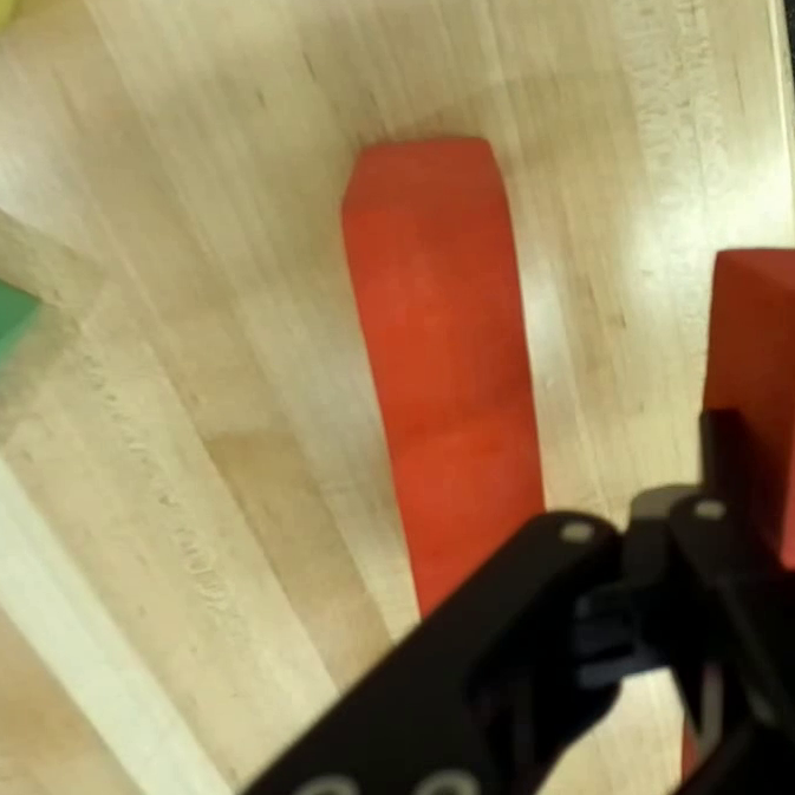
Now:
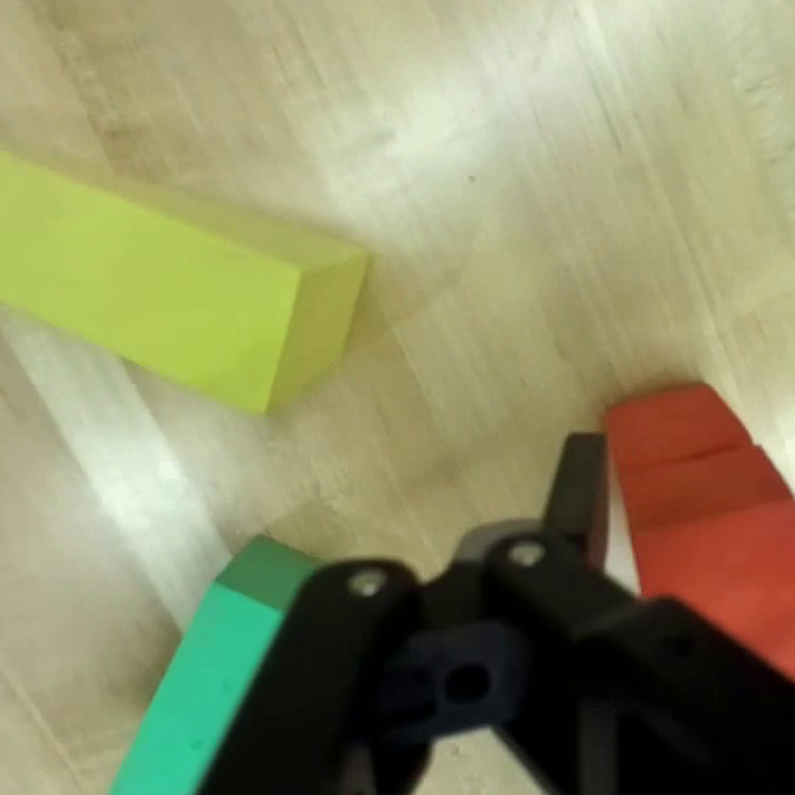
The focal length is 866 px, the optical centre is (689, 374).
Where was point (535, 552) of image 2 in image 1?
on the gripper
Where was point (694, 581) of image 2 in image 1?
[422, 348]
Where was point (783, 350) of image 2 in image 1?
[579, 114]
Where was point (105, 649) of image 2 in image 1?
out of view
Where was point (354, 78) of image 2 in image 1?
out of view
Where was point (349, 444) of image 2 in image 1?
[23, 135]
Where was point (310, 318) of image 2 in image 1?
out of view
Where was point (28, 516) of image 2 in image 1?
out of view
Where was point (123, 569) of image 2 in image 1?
out of view
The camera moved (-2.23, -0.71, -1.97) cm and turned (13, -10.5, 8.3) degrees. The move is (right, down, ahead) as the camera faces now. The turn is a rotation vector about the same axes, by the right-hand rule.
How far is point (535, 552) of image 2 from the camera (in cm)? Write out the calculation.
Same point in image 1: it moves with the camera, so can't triangulate
Depth ≈ 11.3 cm
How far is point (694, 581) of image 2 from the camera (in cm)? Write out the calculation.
Same point in image 1: (422, 348)
Lens distortion: small
With the camera's turn undone = (422, 348) rotated by (-13, 10.5, -8.3) degrees = (597, 571)
Shift in x = 597 - 694 = -97 px
Pixels from centre = 597 - 689 = -92 px
Depth = (focal length * move right - pixels from centre * move ahead) / shift = (866 * (-2.23) - (-92) * (-1.97)) / (-97) = (-1931.18 - 181.24) / (-97) = -2112.42 / (-97) = 21.8 cm
